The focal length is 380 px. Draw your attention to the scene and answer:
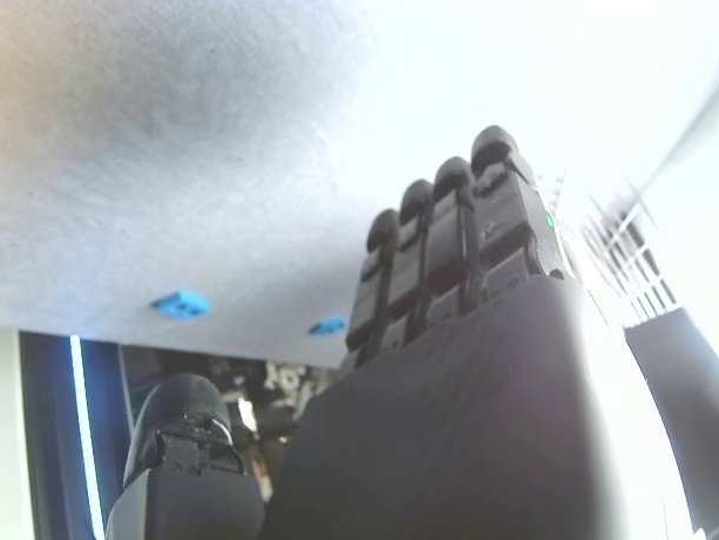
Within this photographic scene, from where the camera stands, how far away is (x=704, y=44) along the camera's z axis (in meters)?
0.32

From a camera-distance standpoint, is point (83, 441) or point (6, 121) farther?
point (83, 441)

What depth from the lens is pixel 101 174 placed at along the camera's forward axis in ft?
0.68

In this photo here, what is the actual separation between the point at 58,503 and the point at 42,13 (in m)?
0.54

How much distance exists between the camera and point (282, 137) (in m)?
0.23

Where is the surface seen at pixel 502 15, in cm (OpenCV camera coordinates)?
(7.8, -13.9, 21.2)

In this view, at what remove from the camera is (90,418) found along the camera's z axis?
543mm

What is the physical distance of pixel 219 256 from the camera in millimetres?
319

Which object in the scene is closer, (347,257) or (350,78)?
(350,78)

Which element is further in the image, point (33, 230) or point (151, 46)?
point (33, 230)

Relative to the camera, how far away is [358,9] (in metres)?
0.18

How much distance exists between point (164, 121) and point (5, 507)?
49.0cm

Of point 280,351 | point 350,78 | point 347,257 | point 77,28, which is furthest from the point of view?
point 280,351

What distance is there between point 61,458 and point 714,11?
80.5 centimetres

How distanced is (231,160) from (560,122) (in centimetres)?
27.6

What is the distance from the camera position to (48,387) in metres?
0.52

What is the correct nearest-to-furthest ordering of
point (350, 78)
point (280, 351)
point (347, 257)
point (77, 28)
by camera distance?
point (77, 28) → point (350, 78) → point (347, 257) → point (280, 351)

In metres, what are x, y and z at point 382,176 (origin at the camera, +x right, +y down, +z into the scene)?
(0.018, -0.072, 0.301)

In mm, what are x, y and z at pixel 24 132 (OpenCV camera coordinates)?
(-143, -59, 173)

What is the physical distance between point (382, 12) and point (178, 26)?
89 mm

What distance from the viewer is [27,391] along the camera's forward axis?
1.639 ft

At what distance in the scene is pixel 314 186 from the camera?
28.1cm

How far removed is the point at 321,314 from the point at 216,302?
18.3 cm
